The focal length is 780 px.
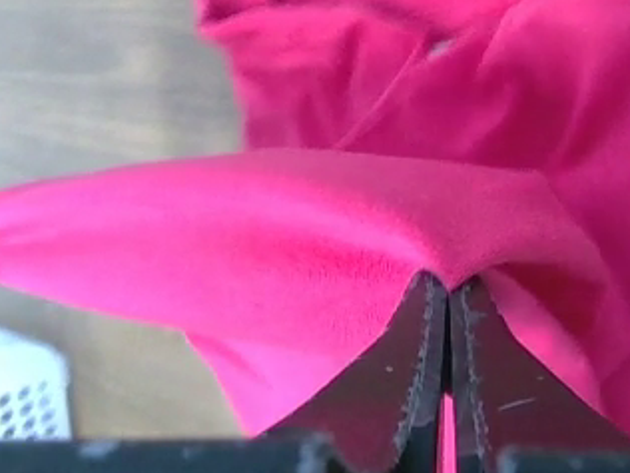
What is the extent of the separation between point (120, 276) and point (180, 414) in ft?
0.770

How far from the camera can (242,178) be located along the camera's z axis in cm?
21.0

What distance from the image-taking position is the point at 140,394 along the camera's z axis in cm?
49.5

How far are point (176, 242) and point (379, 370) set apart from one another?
0.429 ft

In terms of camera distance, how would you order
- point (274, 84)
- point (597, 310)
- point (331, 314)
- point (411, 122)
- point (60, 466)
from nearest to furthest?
point (60, 466) < point (331, 314) < point (597, 310) < point (411, 122) < point (274, 84)

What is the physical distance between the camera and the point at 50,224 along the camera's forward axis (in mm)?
263

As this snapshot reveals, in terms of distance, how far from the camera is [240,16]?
0.359 m

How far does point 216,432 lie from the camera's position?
439 millimetres

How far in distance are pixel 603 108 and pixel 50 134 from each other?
1.320 ft

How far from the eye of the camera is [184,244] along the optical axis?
0.224 metres

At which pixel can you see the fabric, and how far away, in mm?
(302,240), 194 mm

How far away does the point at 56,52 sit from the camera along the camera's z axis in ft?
1.739

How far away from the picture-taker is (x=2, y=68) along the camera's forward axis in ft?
1.931

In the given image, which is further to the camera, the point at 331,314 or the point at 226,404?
the point at 226,404

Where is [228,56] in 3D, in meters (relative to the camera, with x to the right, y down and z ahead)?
(-0.038, -0.084, 0.374)

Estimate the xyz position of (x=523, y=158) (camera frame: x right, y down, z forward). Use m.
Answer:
(0.071, -0.028, 0.263)

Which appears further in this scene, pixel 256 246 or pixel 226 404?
pixel 226 404

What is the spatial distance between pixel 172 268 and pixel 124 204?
26mm
